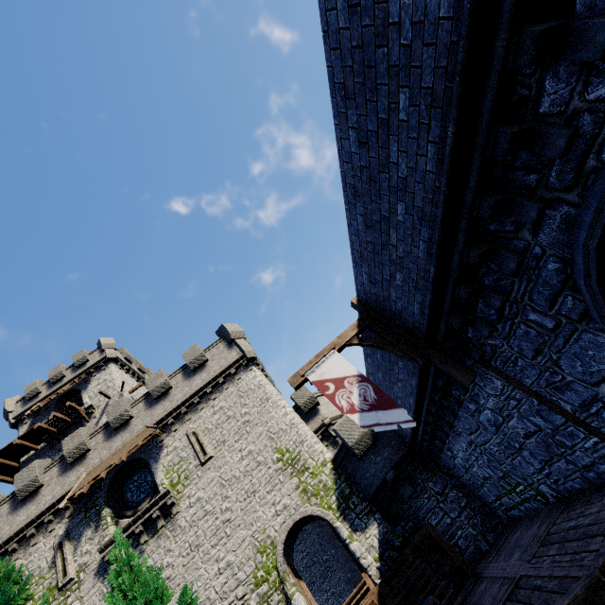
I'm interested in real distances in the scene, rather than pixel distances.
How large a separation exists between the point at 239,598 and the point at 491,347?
50.9 ft

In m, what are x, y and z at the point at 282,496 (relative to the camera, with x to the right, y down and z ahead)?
(-1.07, 10.18, 15.85)

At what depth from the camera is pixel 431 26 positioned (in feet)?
12.3

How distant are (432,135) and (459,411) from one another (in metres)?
8.75

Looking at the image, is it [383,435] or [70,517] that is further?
[70,517]

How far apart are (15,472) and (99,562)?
19.4 meters

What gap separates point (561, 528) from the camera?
23.1 feet

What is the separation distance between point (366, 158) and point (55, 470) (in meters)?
25.4

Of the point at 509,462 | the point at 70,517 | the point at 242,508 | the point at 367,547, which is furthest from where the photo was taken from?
the point at 70,517

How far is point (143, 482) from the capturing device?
61.5 feet

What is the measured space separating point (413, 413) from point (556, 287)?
8.07 metres

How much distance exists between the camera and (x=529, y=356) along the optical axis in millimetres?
6316

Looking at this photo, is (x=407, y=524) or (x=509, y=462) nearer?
(x=509, y=462)

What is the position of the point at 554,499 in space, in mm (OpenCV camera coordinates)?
(7287, 5701, 8750)

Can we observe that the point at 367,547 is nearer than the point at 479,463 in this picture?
No

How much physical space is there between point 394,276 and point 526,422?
4.98 meters

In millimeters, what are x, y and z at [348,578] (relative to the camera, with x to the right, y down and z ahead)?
(2882, 17322, 19016)

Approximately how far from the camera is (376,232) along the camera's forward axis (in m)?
6.96

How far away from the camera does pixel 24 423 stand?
29375 millimetres

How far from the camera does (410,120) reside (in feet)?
15.4

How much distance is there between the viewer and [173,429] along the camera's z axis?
1956cm

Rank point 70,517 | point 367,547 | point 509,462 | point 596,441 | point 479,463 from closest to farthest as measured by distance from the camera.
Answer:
point 596,441 → point 509,462 → point 479,463 → point 367,547 → point 70,517

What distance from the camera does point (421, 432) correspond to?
41.5 feet
